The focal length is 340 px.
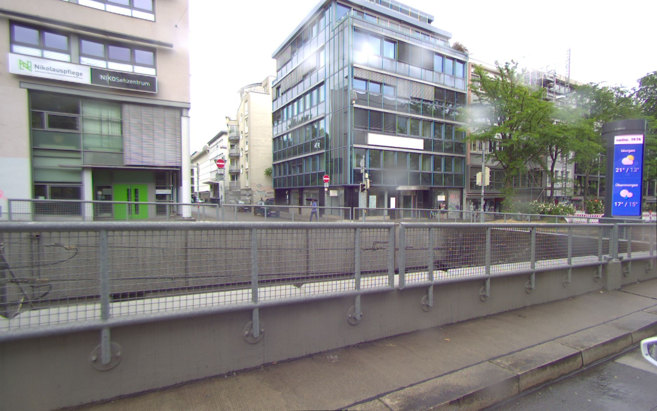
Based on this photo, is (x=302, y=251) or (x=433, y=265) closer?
(x=302, y=251)

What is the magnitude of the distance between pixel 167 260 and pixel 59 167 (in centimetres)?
1341

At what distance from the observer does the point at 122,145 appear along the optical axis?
19.3 m

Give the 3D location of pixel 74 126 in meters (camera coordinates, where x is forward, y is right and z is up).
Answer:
(18.28, -13.95, 4.25)

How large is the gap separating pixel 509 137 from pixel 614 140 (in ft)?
48.2

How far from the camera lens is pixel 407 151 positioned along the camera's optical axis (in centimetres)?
3060

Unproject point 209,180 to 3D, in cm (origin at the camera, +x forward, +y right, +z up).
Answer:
(7941, -2854, 629)

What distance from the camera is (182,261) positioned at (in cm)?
986

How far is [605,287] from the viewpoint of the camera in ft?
19.3

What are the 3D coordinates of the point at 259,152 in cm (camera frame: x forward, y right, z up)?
(5353, -1143, 845)

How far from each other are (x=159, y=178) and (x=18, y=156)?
670 cm

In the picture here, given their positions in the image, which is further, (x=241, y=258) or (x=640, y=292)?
(x=241, y=258)

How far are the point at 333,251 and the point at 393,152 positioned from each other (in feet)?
62.9

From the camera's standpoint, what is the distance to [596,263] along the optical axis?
5.82 m

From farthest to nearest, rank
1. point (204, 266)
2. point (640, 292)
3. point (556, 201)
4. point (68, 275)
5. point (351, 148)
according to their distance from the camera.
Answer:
1. point (556, 201)
2. point (351, 148)
3. point (204, 266)
4. point (68, 275)
5. point (640, 292)

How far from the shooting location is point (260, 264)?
11049 mm

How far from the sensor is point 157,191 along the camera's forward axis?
21.6 meters

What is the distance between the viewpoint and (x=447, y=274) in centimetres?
1588

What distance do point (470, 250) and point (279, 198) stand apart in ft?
132

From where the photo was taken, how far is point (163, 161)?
803 inches

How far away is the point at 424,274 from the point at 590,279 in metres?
9.29

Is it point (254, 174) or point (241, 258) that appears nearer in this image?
point (241, 258)

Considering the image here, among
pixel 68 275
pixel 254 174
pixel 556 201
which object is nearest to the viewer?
pixel 68 275
